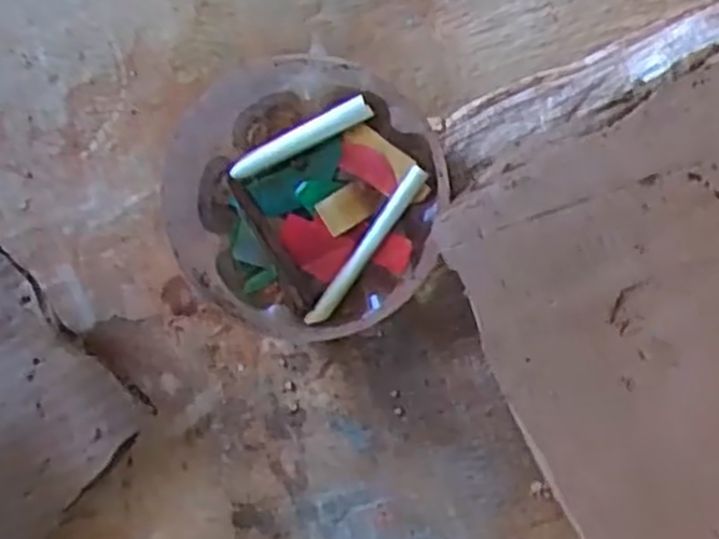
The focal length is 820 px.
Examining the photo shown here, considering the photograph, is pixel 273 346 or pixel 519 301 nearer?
pixel 519 301

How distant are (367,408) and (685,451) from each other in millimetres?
487

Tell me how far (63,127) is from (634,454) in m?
0.671

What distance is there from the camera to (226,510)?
0.811 m

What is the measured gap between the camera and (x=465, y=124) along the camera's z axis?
30.42 inches

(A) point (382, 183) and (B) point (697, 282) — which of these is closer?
(B) point (697, 282)

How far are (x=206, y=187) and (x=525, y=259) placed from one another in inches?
19.15

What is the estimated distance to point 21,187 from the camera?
81.7cm

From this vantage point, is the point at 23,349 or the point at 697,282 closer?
the point at 697,282

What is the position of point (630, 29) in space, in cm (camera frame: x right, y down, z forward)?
(25.4, -22.5, 76.1)

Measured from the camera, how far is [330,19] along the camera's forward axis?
78.3 centimetres

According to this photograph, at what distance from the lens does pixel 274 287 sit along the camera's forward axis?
2.506 ft

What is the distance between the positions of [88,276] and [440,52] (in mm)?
403

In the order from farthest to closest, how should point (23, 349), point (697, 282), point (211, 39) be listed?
point (211, 39)
point (23, 349)
point (697, 282)

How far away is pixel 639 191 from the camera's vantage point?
1.065 ft

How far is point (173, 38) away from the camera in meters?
0.813

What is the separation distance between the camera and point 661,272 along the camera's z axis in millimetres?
324

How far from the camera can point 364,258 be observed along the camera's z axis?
75.5cm

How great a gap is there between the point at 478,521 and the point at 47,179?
1.745ft

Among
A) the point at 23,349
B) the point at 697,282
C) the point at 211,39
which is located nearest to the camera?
the point at 697,282

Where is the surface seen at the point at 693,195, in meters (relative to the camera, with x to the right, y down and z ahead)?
(0.132, -0.029, 0.321)

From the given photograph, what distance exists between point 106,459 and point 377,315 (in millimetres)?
273

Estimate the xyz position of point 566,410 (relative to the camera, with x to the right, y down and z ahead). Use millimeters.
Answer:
(84, 57, 329)
